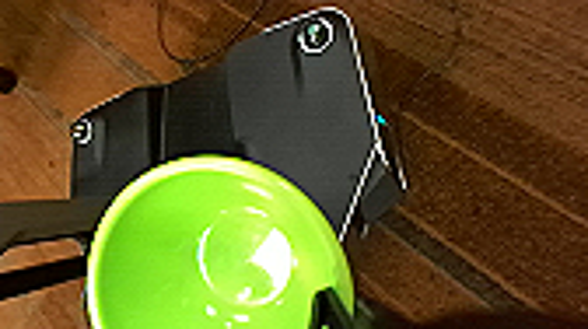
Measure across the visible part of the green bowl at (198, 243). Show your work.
Actual size ~ 11.1 cm
Edges: (92, 243), (337, 243)
Apparent size = 337 - 92 = 245 px
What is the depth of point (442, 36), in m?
0.694
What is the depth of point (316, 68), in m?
0.490
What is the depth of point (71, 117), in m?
1.109
